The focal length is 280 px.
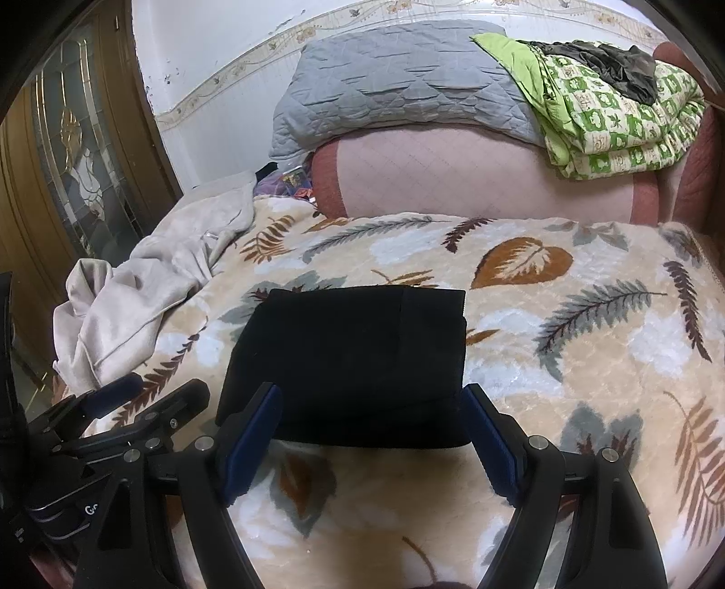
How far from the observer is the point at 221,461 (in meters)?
0.07

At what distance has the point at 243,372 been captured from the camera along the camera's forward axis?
22.3 cm

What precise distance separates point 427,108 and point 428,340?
1.462 ft

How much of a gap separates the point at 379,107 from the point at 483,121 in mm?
198

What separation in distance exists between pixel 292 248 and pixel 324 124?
0.29 metres

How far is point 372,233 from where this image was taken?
0.46m

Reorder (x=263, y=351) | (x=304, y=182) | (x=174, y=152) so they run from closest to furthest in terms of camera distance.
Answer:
(x=263, y=351) < (x=304, y=182) < (x=174, y=152)

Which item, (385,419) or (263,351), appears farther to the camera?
(263,351)

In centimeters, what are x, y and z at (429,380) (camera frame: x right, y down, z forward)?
(4.3, 4.9, 19.6)

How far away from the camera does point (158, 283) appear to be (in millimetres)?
367

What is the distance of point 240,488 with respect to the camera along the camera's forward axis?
6.7 centimetres

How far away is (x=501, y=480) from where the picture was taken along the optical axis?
2.75 inches

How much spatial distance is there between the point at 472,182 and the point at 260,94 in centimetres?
81.1

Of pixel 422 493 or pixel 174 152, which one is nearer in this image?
pixel 422 493

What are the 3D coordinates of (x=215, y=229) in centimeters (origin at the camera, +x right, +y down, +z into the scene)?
(-39.0, -21.1, 60.9)

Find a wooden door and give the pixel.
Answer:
[68, 159]

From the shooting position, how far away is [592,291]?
0.26 meters

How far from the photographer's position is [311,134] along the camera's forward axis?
0.52 m
